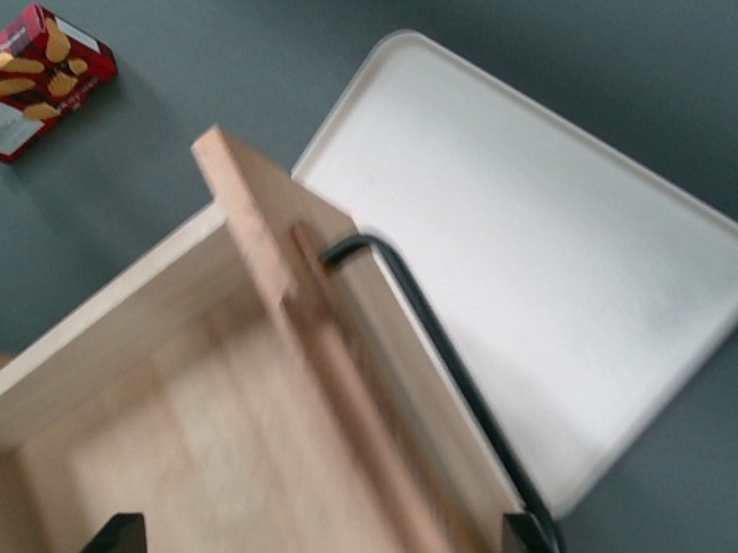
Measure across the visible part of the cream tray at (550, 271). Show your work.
True size ~ 38.3 cm
Edges: (342, 95), (674, 394)
Size in pixels = sqrt((674 - 342)**2 + (394 - 95)**2) = 447 px
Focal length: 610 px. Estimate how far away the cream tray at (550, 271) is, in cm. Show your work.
Distance from the camera = focal length * true size / size in pixels = 610 * 38.3 / 447 = 52.3 cm
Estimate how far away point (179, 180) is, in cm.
64.3
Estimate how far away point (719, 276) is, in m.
0.447
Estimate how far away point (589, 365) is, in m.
0.482
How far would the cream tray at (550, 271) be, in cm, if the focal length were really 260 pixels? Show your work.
Distance from the camera = focal length * true size / size in pixels = 260 * 38.3 / 447 = 22.3 cm
